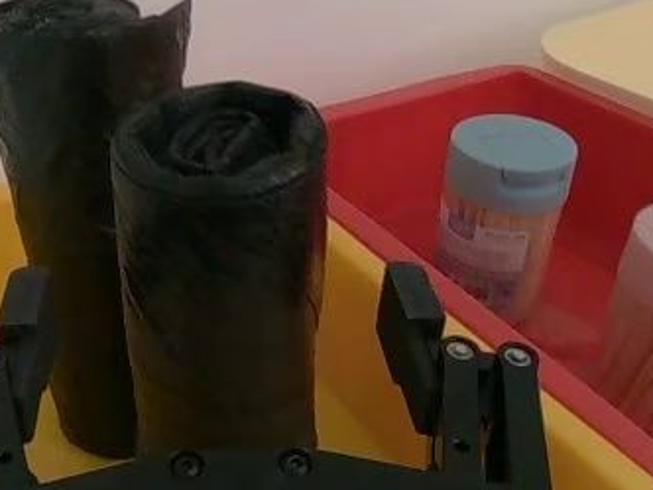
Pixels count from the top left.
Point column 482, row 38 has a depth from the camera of twenty-one inches.
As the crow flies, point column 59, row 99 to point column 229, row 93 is three inches.
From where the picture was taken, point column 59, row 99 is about eight inches away.
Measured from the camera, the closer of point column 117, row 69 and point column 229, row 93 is point column 229, row 93.
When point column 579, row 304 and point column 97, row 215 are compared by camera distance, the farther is point column 579, row 304.
